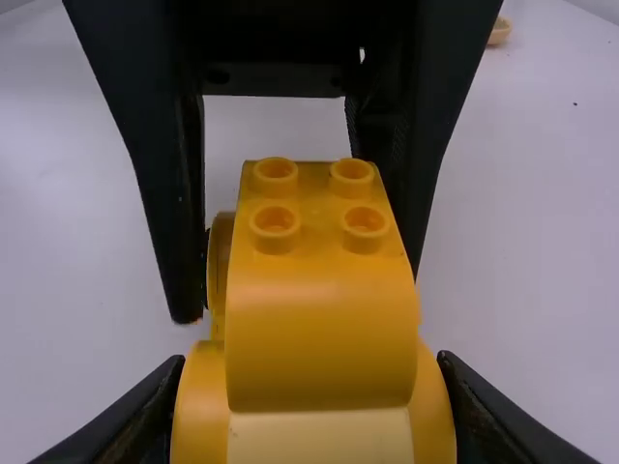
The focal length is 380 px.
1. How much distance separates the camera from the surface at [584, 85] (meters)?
roughly 0.297 m
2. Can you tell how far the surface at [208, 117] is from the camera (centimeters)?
roughly 22.6 cm
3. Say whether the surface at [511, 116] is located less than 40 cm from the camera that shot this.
yes
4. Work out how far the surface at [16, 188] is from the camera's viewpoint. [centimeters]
roughly 16.9 cm
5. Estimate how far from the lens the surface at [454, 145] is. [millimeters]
roughly 216 mm
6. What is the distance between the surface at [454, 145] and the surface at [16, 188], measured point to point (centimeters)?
roughly 22.1 cm
